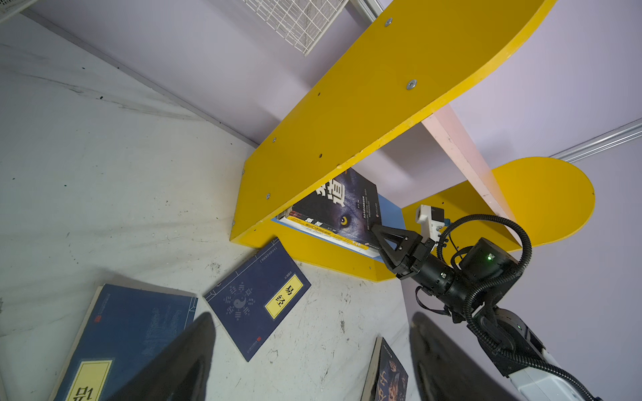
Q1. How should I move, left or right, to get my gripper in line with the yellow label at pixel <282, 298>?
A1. left

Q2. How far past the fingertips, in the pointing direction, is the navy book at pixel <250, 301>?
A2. 0.245 metres

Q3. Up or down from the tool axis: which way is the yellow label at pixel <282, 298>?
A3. down

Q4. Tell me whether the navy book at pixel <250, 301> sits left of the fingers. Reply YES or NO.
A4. YES

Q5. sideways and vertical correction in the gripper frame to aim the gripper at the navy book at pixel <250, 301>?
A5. left by 0.119 metres, down by 0.273 metres

